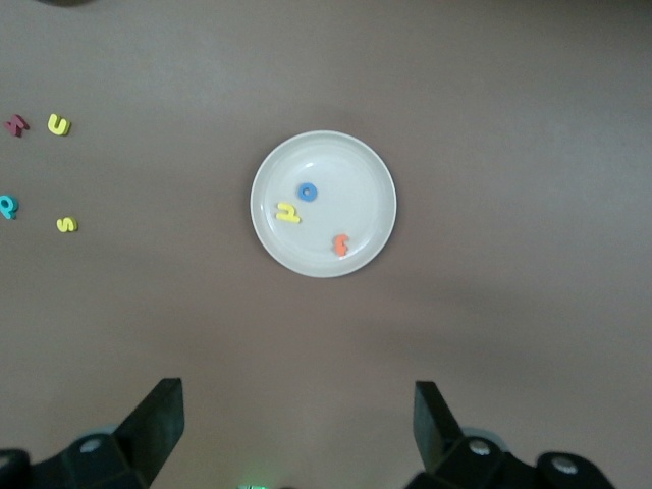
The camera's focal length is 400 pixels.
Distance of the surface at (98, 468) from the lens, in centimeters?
9.7 cm, roughly.

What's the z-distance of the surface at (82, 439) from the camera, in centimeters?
That's 10.6 cm.

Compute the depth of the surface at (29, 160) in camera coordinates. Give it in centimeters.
About 56.2 cm from the camera.

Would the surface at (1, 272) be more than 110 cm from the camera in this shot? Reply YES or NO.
NO.

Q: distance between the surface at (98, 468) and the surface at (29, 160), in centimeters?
Best guess: 62.3 cm.

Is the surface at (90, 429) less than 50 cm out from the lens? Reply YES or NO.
NO.

